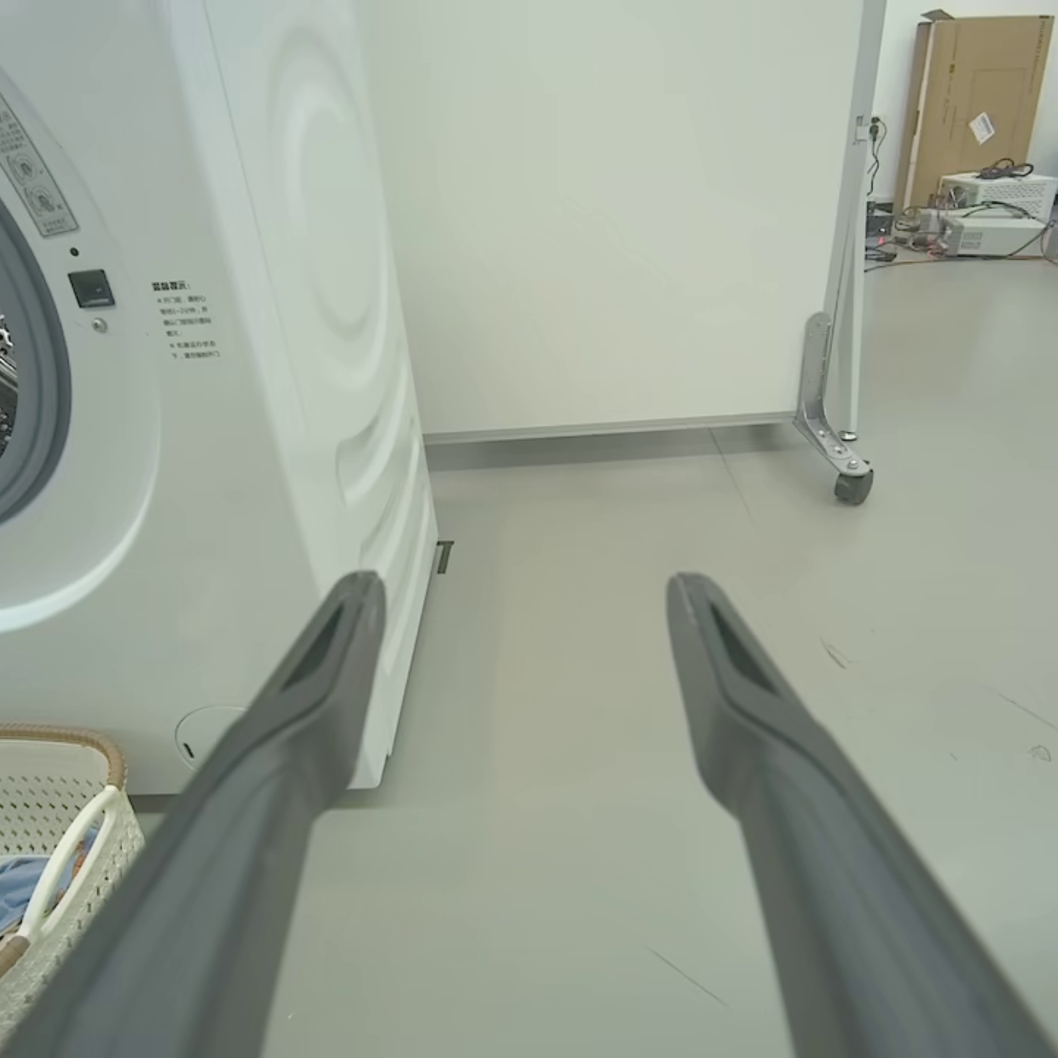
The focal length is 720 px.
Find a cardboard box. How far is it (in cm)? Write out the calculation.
Location: (977, 68)
Endpoints: (908, 103), (1033, 121)
Apparent span = sqrt((1033 - 908)^2 + (121 - 103)^2) = 126 px
Real span: about 45.4 cm
Distance from the camera = focal length * real span / apparent span = 720 * 45.4 / 126 = 259.4 cm
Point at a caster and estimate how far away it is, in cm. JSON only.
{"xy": [854, 487], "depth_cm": 101.4}
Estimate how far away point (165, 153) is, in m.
0.374
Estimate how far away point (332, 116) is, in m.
0.620
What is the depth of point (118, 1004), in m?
0.056
